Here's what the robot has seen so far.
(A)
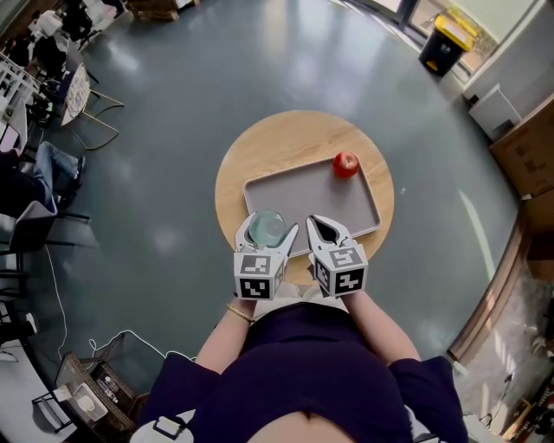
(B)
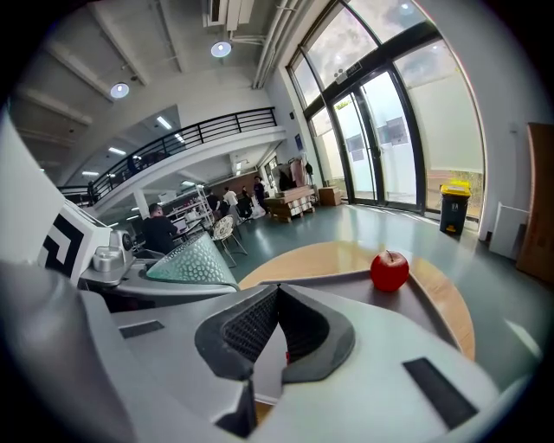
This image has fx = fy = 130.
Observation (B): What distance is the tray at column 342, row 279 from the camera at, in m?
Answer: ~0.28 m
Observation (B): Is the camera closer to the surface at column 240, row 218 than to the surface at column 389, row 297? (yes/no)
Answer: no
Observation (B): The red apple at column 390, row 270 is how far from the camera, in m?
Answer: ~0.20 m
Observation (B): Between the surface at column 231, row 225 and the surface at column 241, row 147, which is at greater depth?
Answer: the surface at column 241, row 147
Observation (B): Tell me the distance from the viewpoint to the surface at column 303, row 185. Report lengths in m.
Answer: ~3.34 m
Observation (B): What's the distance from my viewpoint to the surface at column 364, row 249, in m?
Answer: ~0.38 m
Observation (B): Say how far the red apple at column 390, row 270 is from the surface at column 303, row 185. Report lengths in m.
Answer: ~3.35 m
